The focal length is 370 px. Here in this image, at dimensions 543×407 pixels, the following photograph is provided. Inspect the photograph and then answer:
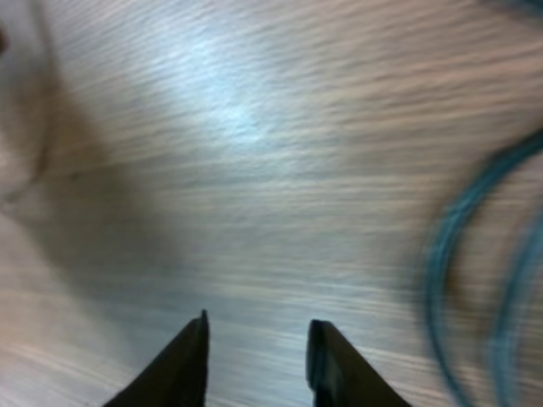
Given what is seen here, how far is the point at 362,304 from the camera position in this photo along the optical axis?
0.436ft

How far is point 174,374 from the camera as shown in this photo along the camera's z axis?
0.065 m

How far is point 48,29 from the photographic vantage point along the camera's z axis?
174 millimetres

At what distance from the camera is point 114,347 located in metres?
0.224

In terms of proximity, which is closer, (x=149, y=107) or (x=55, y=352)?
(x=149, y=107)

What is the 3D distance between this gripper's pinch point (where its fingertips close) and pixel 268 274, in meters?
0.055

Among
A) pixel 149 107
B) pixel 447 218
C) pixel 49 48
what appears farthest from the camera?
pixel 49 48

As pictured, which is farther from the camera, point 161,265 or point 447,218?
point 161,265

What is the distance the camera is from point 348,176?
0.122 metres

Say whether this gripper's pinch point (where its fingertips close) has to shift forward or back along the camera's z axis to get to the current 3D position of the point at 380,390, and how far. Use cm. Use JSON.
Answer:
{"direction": "back", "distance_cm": 3.5}

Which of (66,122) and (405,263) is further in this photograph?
(66,122)

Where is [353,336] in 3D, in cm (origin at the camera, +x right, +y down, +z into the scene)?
(3.1, 5.0, 13.8)

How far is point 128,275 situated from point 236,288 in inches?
2.83

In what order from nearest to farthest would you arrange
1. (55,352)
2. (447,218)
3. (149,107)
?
(447,218) → (149,107) → (55,352)

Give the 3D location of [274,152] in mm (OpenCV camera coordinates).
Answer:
(1, -19, 133)

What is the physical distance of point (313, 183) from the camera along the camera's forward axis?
0.422 ft

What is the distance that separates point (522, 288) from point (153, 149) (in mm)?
144

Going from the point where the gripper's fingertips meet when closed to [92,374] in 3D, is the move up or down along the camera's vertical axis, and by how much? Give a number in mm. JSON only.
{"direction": "down", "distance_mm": 84}

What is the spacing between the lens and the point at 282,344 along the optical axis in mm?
157

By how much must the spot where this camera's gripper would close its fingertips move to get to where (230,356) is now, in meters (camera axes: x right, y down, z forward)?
(-0.017, 0.039, 0.080)

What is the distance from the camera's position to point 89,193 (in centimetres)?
19.3

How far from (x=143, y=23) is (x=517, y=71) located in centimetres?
13.1

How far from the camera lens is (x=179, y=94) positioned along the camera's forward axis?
0.479ft

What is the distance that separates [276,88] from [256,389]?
13.6 centimetres

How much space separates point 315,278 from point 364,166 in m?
0.047

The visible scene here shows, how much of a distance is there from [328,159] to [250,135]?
31mm

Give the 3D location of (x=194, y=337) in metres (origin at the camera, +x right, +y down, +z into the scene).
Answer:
(-0.017, 0.030, 0.080)
